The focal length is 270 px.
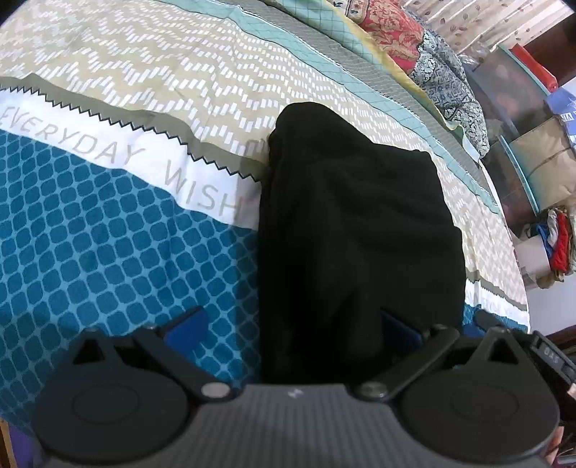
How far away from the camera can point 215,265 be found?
0.16 m

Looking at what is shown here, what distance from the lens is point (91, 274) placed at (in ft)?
0.35

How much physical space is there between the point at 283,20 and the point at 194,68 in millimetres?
327

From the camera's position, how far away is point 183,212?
158 millimetres

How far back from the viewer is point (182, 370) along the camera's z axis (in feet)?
0.22

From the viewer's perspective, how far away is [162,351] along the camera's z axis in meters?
0.07

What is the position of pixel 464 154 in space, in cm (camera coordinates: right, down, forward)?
(51.3, -28.1, 65.4)

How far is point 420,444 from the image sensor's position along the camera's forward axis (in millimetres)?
39

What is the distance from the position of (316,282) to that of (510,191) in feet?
3.38

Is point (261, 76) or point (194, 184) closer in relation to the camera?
point (194, 184)

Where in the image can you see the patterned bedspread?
(108, 252)

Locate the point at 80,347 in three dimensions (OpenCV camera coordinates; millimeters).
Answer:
(-73, 34, 65)

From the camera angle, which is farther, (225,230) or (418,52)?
(418,52)

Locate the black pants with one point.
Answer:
[353,230]

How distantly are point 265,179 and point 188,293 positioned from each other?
0.352 feet

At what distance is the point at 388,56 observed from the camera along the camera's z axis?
482 mm

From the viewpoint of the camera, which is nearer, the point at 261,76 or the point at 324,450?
the point at 324,450

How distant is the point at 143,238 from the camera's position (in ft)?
0.43

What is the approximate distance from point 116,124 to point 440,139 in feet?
2.16
